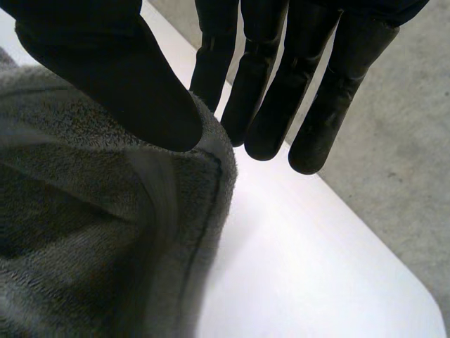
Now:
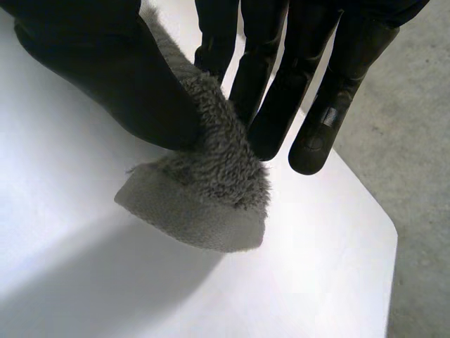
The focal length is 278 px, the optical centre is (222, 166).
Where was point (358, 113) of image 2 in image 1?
[369, 157]
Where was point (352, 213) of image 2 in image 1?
[382, 288]
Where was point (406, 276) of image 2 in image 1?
out of view
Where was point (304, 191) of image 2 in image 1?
[319, 269]
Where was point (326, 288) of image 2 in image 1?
out of view
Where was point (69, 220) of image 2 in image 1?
out of view
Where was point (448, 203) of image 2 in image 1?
out of view
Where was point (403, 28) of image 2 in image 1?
[414, 58]
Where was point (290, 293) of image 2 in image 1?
out of view
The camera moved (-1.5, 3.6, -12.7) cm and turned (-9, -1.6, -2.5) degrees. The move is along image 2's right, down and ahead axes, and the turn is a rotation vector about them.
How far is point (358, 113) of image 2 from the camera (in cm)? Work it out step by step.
Same point in image 1: (369, 157)
Lens distortion: small
With the camera's turn undone = (369, 157) rotated by (9, 1.6, 2.5) degrees = (383, 119)
Shift in x = 383 - 358 = 25 px
Pixels from centre = 383 - 222 = 161 px
Depth = (focal length · move right - pixels from centre · move ahead) / shift = (278 · (-1.5) - 161 · (-12.7)) / 25 = (-417 - (-2044.7)) / 25 = 1627.7 / 25 = 65.1 cm
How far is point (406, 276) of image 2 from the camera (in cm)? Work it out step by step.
Same point in image 1: out of view, so can't triangulate
Depth ≈ 71.8 cm
